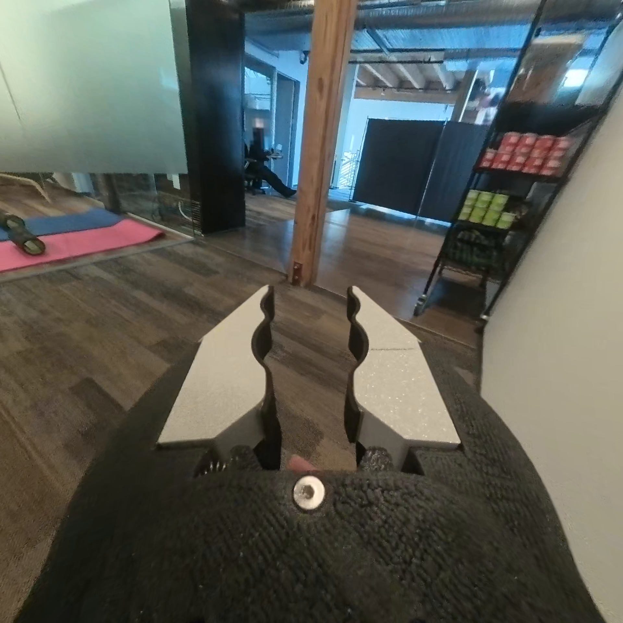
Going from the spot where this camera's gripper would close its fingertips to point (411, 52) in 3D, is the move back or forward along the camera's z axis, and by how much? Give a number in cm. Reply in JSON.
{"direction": "forward", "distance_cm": 442.4}

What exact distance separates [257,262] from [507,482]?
8.582 feet

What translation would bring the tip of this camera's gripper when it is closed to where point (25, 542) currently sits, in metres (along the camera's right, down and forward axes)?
(-0.781, 0.644, 0.562)

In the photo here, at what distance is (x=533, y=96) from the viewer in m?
1.386

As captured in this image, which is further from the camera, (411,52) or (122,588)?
(411,52)

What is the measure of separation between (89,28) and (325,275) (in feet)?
7.609

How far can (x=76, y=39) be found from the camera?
1666mm

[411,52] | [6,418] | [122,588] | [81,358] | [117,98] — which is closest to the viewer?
[122,588]

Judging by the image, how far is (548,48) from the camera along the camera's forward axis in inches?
50.68

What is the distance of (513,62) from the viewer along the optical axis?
416.1cm

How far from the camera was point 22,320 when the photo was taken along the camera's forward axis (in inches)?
57.37

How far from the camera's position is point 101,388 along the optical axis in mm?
1150

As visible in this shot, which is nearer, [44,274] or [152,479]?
[152,479]

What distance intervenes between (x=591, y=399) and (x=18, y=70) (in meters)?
2.987

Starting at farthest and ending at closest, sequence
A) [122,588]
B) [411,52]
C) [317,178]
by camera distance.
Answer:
[411,52]
[317,178]
[122,588]

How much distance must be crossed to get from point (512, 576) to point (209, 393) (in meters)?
0.072

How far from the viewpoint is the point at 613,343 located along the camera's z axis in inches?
23.07

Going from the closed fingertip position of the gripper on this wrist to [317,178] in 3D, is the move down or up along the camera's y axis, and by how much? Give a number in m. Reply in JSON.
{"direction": "up", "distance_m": 0.894}

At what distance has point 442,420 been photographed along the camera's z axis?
0.067 meters

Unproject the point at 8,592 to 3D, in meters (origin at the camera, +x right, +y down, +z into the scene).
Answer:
(-0.739, 0.686, 0.637)

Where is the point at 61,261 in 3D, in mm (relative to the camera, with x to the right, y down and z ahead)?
(-1995, -403, 2088)

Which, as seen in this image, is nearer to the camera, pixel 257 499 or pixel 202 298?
pixel 257 499

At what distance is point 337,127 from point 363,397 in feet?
6.862

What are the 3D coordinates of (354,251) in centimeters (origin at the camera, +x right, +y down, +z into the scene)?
(54.2, -75.9, 329.6)

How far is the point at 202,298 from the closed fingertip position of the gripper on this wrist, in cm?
189.9

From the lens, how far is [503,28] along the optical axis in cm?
331.0

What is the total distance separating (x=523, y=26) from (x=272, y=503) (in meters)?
5.397
